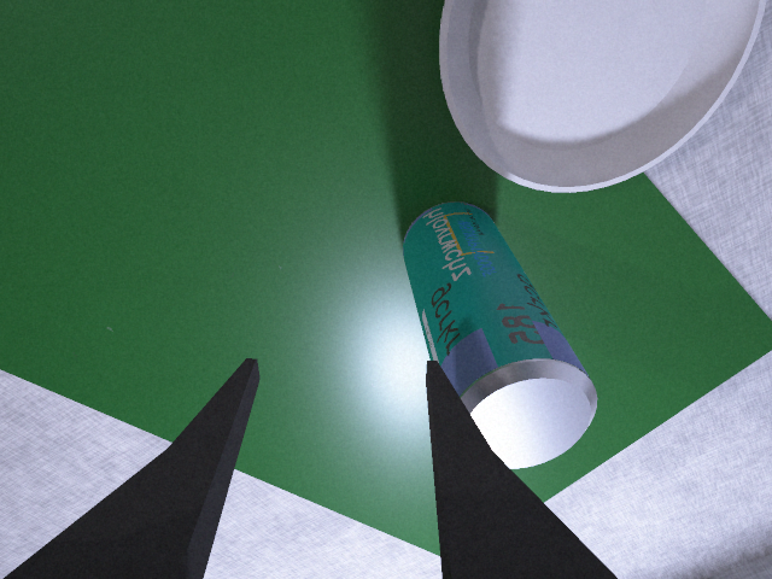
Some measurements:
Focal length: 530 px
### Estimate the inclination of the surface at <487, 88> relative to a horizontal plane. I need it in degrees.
0

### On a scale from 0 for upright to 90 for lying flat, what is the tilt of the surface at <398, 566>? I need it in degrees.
90

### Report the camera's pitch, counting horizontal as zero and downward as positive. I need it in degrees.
56

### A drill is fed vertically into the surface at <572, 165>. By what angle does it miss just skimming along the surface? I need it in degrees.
52

